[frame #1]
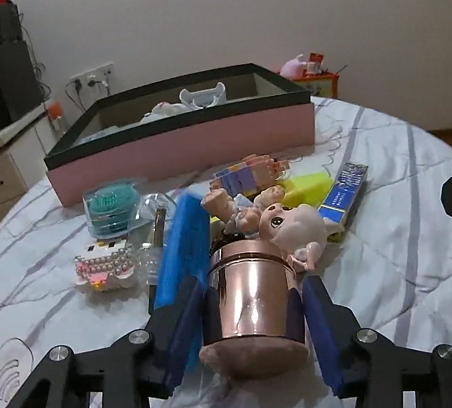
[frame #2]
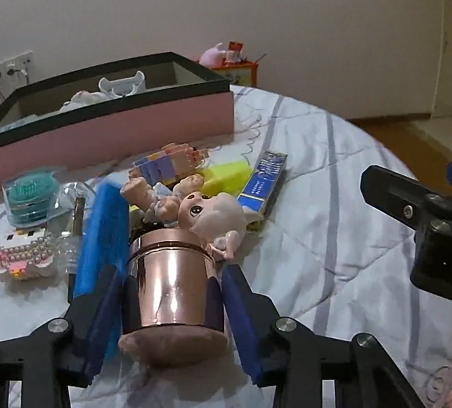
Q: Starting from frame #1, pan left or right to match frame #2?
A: right
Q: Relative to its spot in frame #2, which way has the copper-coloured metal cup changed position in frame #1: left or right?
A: right
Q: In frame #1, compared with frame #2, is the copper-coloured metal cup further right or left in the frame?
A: right
